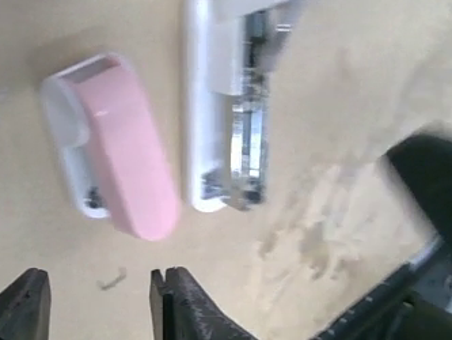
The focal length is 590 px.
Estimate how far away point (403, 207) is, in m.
0.439
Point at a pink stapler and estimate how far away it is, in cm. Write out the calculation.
Position in the image: (97, 109)
Edges: (82, 63), (137, 237)
Size in the image = sqrt((137 - 82)^2 + (237 - 63)^2) = 182 px
Physical size: about 6.3 cm
Distance = focal length * physical size / size in the image = 590 * 6.3 / 182 = 20.4 cm
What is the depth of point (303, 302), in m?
0.386
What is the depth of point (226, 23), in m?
0.226
